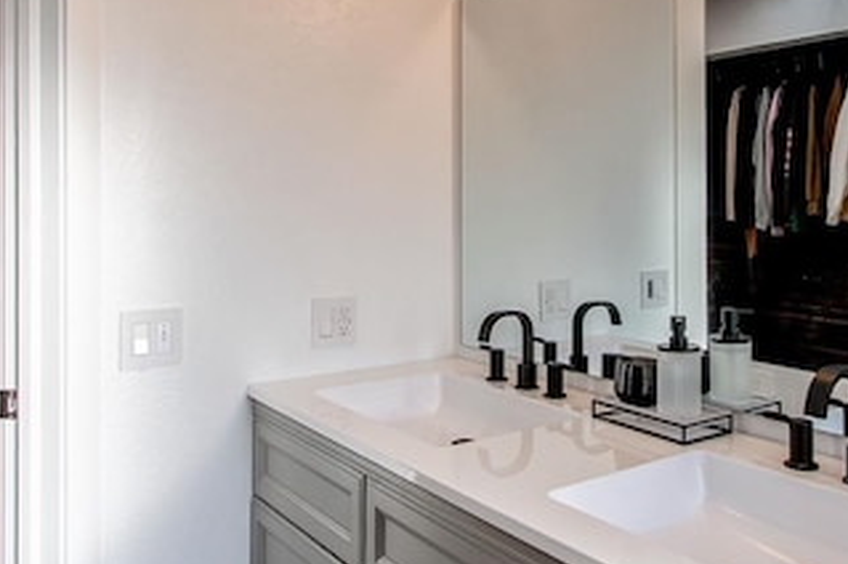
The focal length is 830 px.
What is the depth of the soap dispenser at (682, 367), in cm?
156.7
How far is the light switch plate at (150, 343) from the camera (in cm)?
183.3
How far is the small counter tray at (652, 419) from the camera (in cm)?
153.5
